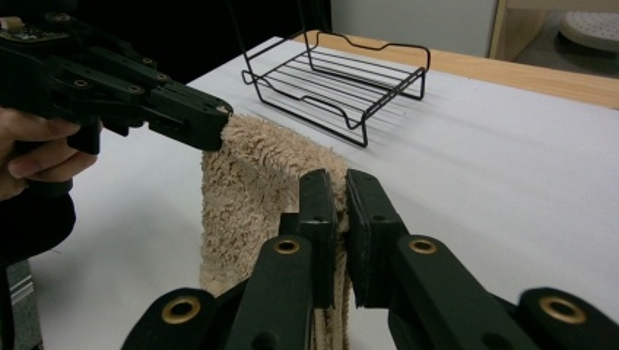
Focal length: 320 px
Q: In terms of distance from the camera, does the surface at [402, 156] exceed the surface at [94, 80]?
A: yes
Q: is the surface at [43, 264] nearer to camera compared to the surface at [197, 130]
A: no
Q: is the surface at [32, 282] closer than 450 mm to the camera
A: yes
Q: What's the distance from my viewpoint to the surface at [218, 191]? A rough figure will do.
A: 179 mm
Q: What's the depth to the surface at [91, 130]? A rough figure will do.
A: 174 mm
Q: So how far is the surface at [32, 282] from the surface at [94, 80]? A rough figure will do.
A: 261 mm
